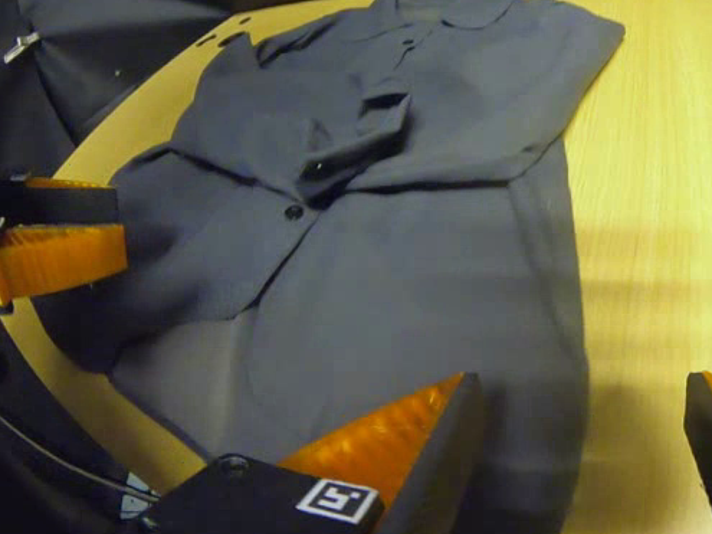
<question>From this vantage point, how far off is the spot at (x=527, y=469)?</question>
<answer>7.3 inches.</answer>
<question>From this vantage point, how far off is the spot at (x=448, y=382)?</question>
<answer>6.1 inches.</answer>
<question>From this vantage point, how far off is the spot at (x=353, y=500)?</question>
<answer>3.4 inches.</answer>
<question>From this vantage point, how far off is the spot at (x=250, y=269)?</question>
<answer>12.8 inches.</answer>
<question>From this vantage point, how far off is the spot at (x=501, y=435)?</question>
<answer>7.9 inches.</answer>
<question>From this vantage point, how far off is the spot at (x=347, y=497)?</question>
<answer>3.5 inches.</answer>
